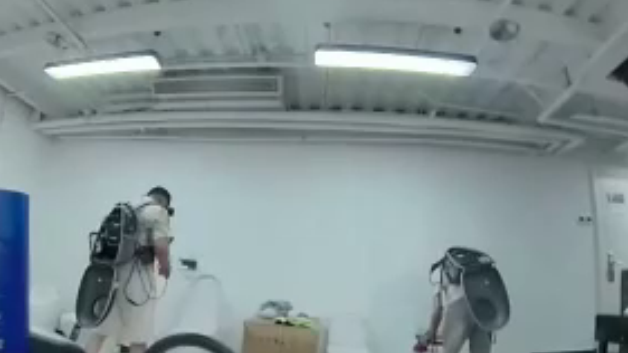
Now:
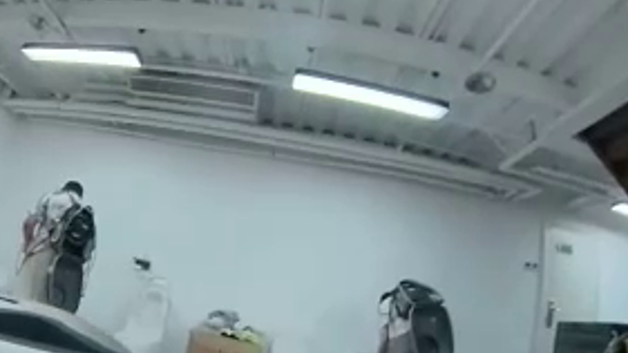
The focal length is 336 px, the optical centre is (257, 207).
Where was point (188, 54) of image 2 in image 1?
[206, 50]
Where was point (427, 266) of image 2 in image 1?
[476, 231]
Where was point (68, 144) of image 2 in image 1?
[102, 157]
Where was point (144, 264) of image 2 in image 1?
[190, 264]
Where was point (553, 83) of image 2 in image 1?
[578, 23]
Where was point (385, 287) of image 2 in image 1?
[434, 257]
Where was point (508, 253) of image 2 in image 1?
[559, 209]
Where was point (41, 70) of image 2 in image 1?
[65, 88]
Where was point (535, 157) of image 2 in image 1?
[572, 104]
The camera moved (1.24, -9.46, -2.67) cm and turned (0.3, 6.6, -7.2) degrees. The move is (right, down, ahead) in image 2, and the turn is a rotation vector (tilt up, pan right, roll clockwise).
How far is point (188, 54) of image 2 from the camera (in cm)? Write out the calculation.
Same point in image 1: (206, 50)
Lens distortion: too large to triangulate
Estimated depth ≈ 276.9 cm
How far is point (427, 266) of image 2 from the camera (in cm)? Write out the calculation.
Same point in image 1: (476, 231)
Lens distortion: too large to triangulate
Estimated depth ≈ 330.8 cm
